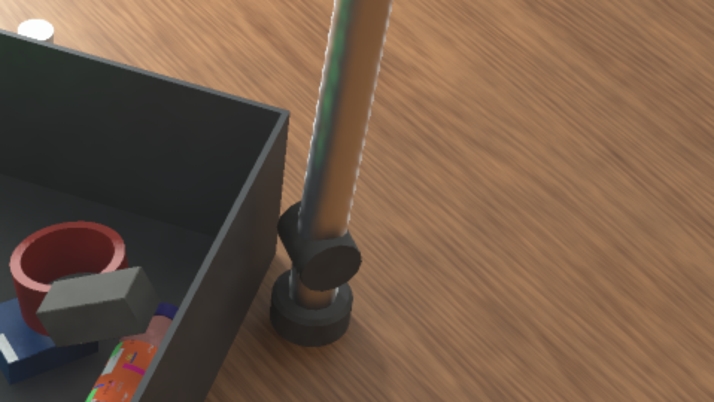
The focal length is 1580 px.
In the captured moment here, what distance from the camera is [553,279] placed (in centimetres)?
142.5

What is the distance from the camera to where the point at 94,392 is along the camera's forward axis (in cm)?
122.0

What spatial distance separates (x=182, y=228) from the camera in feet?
4.650

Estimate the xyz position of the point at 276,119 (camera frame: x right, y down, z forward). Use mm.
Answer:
(-66, -67, 1297)

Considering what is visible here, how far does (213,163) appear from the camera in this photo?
1.351 m

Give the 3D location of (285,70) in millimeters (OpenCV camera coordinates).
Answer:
(-72, -131, 1593)

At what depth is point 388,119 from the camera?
155.6cm

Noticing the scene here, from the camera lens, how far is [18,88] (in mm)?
1362

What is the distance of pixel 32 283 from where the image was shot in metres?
1.240

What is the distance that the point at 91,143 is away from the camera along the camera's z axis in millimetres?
1380

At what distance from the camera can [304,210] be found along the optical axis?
1.254m
